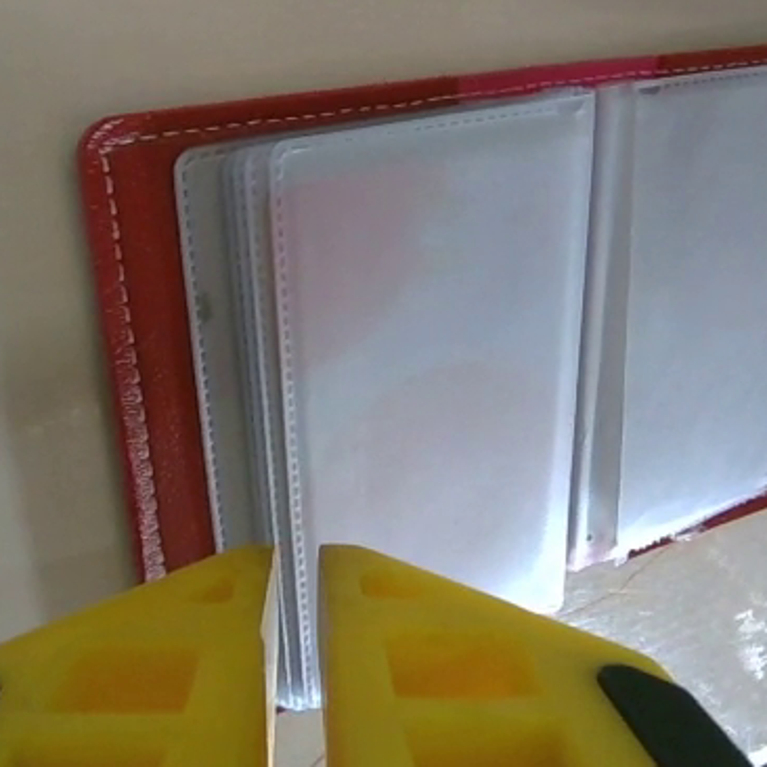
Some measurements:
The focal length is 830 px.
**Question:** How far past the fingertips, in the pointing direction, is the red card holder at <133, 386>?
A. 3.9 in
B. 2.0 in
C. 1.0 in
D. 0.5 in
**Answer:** C

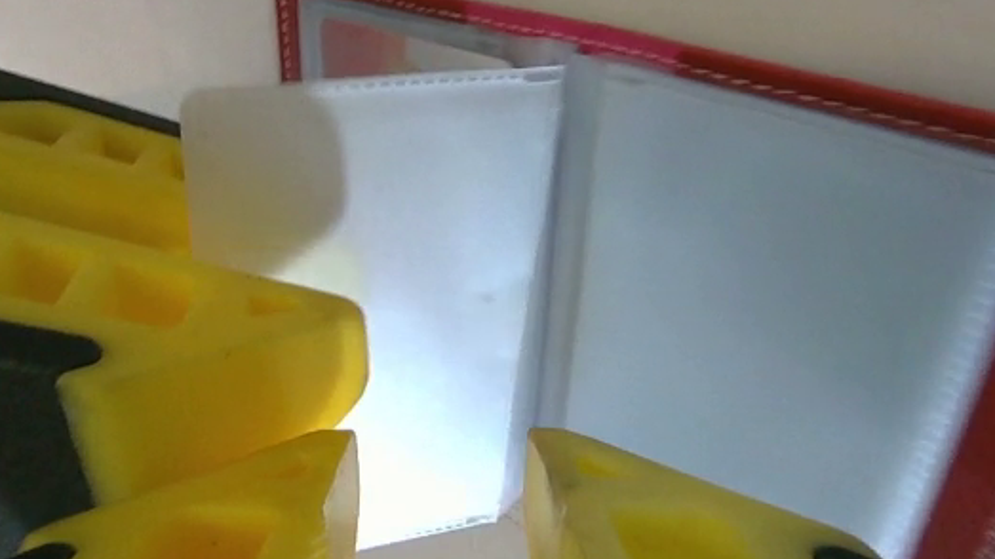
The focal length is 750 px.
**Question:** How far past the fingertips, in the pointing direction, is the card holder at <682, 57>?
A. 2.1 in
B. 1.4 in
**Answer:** B

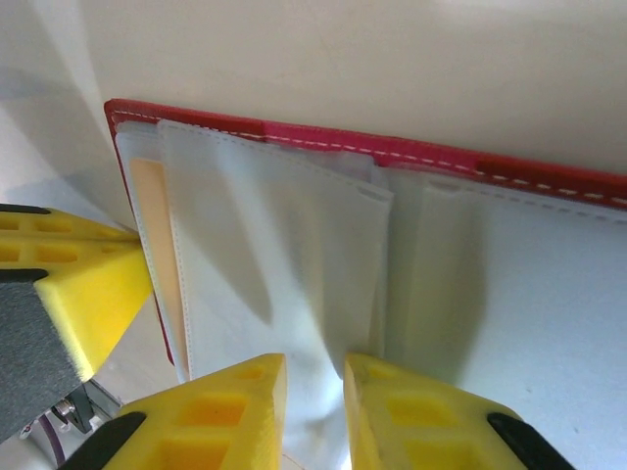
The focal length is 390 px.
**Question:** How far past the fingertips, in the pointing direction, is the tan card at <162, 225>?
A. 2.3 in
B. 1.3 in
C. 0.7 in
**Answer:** B

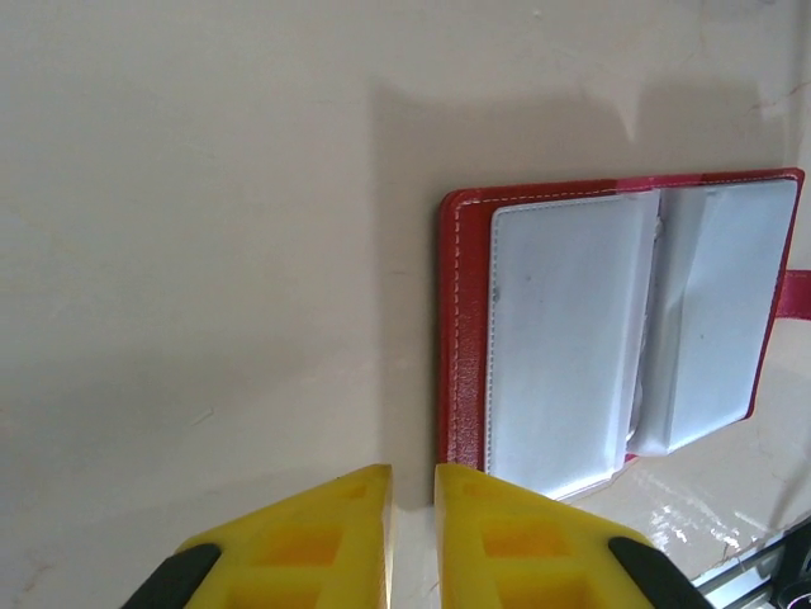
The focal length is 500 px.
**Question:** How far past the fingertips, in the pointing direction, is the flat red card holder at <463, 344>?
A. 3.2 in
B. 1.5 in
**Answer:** B

